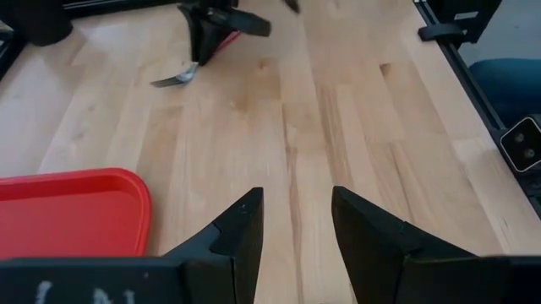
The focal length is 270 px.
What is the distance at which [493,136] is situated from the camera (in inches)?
11.71

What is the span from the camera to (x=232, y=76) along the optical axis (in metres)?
0.403

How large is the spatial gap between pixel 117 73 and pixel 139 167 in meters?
0.202

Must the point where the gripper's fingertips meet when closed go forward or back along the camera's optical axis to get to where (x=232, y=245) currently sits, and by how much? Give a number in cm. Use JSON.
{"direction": "back", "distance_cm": 4.8}

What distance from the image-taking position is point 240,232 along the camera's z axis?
6.8 centimetres

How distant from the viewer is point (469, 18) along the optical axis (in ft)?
1.887

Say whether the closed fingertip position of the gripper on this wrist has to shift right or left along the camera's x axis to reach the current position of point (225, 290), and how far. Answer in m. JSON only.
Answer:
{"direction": "left", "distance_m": 0.019}

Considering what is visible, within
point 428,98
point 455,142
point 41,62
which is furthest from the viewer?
point 41,62

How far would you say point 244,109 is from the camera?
0.366m

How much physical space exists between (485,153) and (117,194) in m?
0.411

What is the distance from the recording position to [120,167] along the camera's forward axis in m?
0.340

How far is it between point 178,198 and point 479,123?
35.2 centimetres

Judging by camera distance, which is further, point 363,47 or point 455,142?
point 363,47

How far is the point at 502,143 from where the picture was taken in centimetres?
28.3

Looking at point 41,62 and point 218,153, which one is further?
point 41,62

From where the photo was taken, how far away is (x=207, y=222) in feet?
0.940

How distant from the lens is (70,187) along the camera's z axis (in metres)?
0.319

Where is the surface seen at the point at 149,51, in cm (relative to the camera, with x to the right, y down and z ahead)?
(-21.1, -17.7, 46.4)

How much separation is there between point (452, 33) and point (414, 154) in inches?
8.64

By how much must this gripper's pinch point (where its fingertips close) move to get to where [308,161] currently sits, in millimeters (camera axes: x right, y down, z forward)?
(30, -11, 201)

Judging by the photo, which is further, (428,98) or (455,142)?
(428,98)

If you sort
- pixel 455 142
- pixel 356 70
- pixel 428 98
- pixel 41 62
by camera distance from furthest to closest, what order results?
1. pixel 41 62
2. pixel 356 70
3. pixel 428 98
4. pixel 455 142

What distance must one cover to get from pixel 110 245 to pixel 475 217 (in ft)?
1.193

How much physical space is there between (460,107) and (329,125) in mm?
157

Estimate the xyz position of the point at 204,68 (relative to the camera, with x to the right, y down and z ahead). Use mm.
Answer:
(-106, -132, 421)

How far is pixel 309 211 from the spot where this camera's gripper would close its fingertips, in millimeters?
176

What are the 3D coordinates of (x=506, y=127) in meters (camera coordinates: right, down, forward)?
(0.262, -0.030, 0.303)
